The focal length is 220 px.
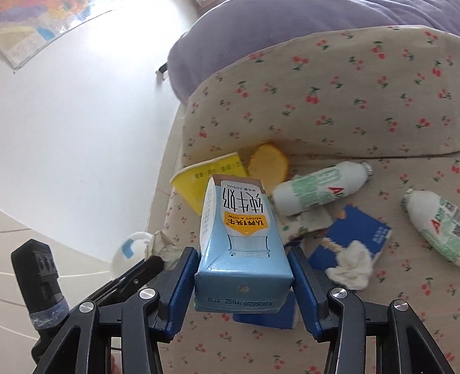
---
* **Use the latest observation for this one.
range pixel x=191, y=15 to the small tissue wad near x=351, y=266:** 2.763 m
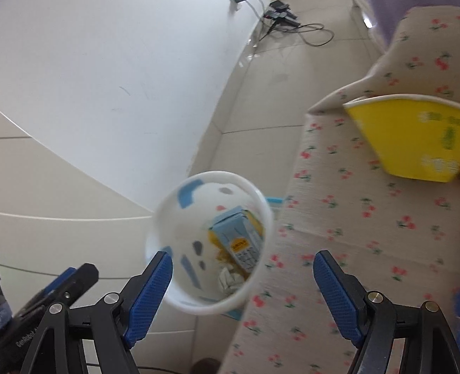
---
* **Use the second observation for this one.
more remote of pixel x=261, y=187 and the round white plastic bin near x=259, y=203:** pixel x=261, y=187
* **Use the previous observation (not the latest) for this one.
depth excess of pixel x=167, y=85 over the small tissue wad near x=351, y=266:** 1.069 m
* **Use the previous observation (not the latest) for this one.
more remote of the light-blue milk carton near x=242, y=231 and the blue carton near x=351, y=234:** the blue carton
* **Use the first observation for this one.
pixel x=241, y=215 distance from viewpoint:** 0.141 m
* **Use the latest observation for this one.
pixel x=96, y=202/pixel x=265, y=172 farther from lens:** pixel x=265, y=172
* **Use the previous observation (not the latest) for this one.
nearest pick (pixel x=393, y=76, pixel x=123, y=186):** pixel x=393, y=76
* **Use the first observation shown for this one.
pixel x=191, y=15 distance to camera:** 1.909 m
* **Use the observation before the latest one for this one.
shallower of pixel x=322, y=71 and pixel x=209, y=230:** pixel x=209, y=230
